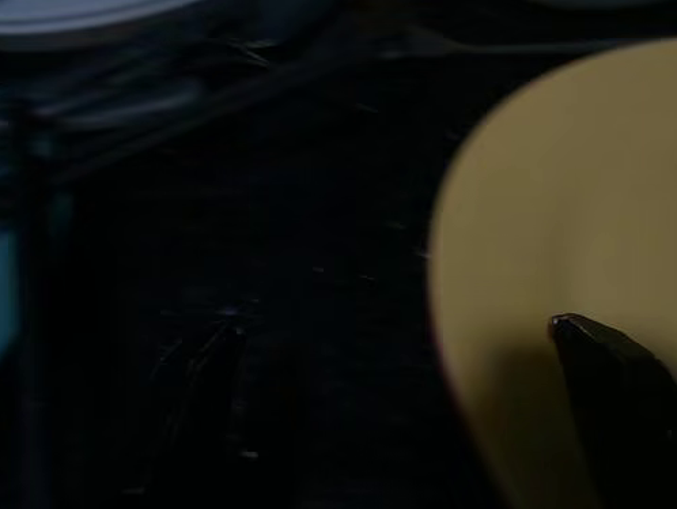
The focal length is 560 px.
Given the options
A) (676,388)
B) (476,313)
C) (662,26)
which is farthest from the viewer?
(662,26)

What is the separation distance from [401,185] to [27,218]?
11.4 centimetres

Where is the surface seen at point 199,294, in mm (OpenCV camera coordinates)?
(-40, 11, 161)

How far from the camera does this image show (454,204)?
0.16 metres

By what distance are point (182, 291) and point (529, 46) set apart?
181 millimetres

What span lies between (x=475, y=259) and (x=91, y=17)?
0.23 m

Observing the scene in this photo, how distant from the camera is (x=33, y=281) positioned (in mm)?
149

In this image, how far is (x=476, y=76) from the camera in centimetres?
22.3

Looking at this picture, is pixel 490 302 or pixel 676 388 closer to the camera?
pixel 676 388

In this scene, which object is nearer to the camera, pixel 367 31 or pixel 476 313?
pixel 476 313

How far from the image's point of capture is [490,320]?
0.440ft

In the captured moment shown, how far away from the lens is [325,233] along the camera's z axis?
0.17 m

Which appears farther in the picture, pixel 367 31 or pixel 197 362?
pixel 367 31

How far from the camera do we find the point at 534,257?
14.5 centimetres

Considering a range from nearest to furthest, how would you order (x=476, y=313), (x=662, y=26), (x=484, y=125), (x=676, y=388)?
(x=676, y=388) < (x=476, y=313) < (x=484, y=125) < (x=662, y=26)

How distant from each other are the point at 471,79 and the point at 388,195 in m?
0.08

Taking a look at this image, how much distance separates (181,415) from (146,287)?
0.09 meters

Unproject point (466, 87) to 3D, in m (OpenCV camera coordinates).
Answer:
(0.052, -0.068, 0.219)

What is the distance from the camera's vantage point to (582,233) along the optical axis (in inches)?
5.91

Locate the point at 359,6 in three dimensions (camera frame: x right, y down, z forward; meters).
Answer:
(0.011, -0.124, 0.270)

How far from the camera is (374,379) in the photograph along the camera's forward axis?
136 millimetres

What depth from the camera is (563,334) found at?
10.1 centimetres

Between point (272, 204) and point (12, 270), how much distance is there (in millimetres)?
77
